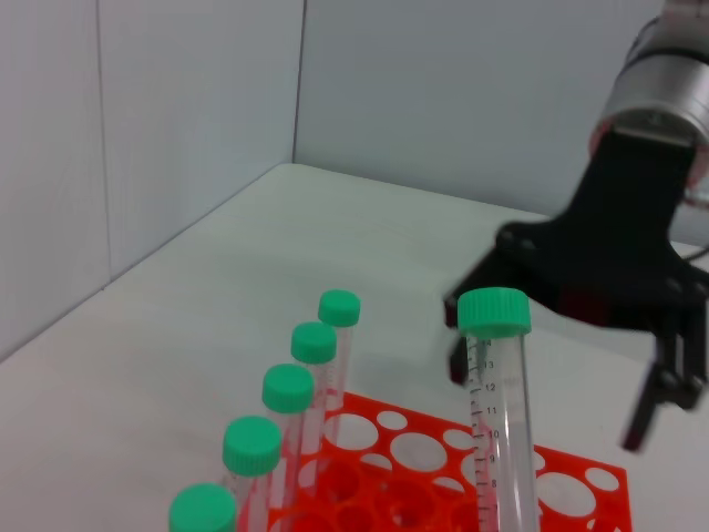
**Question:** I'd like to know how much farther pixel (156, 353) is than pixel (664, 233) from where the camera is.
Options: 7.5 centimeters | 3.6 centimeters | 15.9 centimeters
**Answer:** 15.9 centimeters

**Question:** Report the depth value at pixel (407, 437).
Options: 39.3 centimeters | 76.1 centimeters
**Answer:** 39.3 centimeters

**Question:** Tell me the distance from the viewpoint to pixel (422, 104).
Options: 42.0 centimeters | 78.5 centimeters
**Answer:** 78.5 centimeters

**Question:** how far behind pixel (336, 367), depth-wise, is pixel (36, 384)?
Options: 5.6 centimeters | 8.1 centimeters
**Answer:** 8.1 centimeters

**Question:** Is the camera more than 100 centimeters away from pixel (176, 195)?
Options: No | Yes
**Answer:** No

